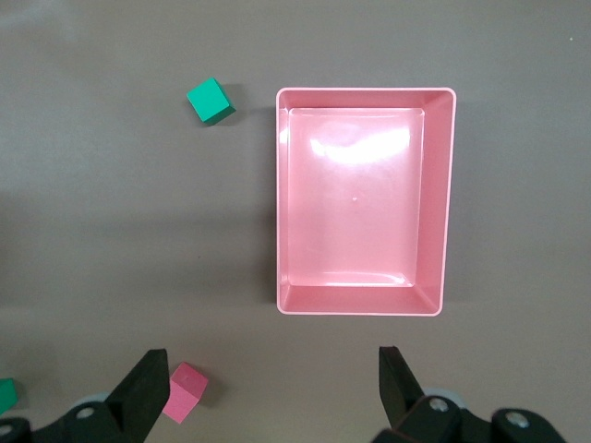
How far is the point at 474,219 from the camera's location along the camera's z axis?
59.2 cm

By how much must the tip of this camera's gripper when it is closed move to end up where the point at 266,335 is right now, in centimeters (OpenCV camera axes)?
(-4.5, 14.2, 47.6)

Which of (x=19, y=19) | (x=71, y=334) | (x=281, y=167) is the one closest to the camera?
(x=281, y=167)

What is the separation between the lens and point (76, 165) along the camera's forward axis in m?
0.61

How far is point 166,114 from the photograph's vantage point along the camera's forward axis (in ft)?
1.93

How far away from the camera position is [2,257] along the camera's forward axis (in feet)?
2.09

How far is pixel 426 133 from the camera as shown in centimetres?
56.4

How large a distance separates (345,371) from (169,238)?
0.39m

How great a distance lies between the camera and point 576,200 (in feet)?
1.90

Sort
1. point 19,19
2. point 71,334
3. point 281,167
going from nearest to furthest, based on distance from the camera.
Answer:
1. point 281,167
2. point 19,19
3. point 71,334

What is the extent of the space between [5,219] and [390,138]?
0.68 m

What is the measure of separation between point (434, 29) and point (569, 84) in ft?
0.75

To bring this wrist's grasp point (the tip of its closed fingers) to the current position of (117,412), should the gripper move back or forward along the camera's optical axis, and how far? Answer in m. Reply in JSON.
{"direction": "back", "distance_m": 0.052}

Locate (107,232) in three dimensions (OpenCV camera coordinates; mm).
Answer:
(-333, 16, 623)

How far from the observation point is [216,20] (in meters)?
0.56

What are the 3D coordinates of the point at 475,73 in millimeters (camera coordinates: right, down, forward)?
(279, -236, 557)

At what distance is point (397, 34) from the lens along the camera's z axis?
1.816 feet

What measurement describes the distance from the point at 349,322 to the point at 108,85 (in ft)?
1.88

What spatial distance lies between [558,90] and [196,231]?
0.63 m

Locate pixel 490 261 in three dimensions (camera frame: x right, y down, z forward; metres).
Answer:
(0.328, 0.066, 0.602)

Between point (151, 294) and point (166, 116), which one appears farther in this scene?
point (151, 294)

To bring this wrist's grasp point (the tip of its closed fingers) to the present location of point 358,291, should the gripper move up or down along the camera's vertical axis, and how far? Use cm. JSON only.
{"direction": "down", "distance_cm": 5.5}

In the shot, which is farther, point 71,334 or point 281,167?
point 71,334

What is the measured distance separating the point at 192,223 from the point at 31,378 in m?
0.44

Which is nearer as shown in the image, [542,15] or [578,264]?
[542,15]

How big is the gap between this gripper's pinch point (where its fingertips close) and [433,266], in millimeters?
431

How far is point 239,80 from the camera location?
1.886ft
